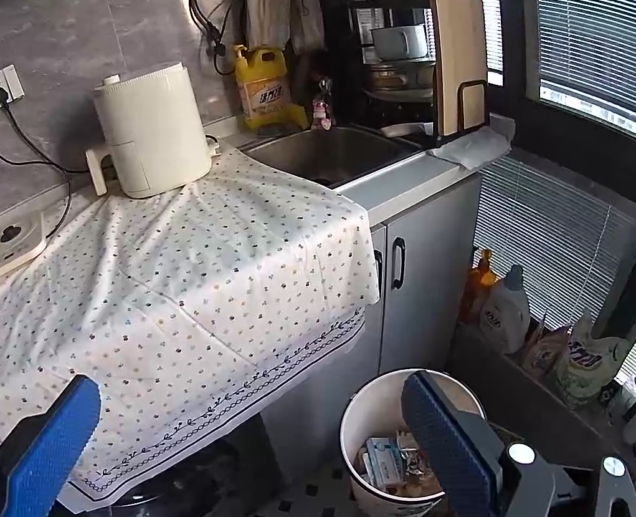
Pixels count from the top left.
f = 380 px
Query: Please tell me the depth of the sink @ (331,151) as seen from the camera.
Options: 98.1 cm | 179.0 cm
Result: 98.1 cm
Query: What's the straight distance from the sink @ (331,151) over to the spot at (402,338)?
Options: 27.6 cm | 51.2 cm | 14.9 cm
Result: 51.2 cm
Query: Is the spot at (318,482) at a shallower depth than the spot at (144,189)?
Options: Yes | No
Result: No
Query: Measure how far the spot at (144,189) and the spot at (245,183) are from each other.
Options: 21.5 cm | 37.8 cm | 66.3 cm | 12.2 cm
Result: 21.5 cm
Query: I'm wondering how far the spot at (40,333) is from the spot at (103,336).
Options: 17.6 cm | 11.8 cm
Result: 11.8 cm
